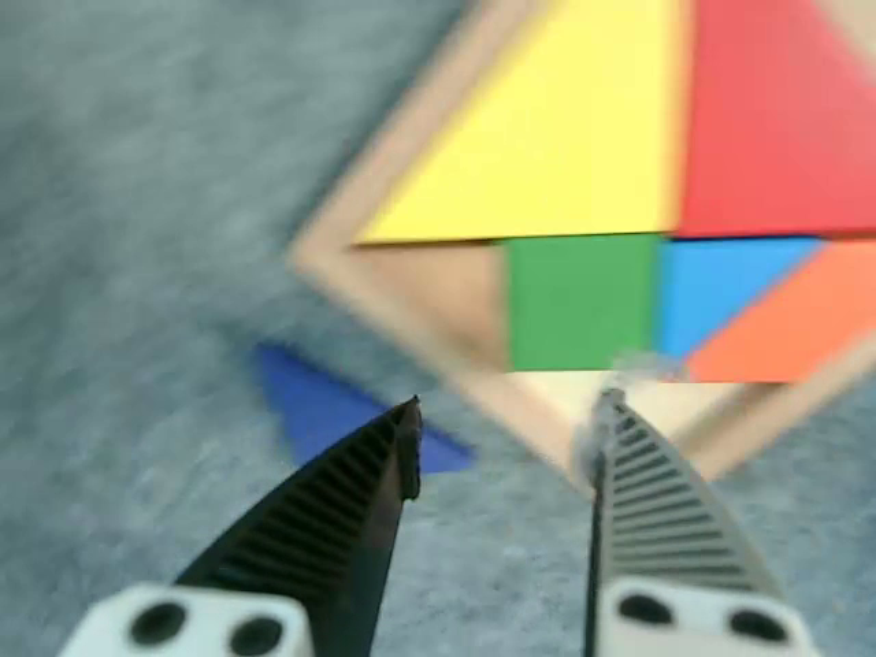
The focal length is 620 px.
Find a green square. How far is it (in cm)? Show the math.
Location: (582, 293)
Edge pixels: (510, 304), (653, 300)
Span in pixels = sqrt((653 - 510)^2 + (304 - 300)^2) = 143 px
Real span ≈ 3.3 cm
Distance = focal length * real span / span in pixels = 620 * 3.3 / 143 = 14.3 cm
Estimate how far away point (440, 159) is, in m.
0.133
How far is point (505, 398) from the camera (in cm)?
16.0
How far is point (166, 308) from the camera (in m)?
0.163
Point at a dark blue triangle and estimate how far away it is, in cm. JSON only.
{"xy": [320, 407], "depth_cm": 16.3}
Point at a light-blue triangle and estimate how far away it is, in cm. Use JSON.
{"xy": [713, 279], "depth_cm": 14.0}
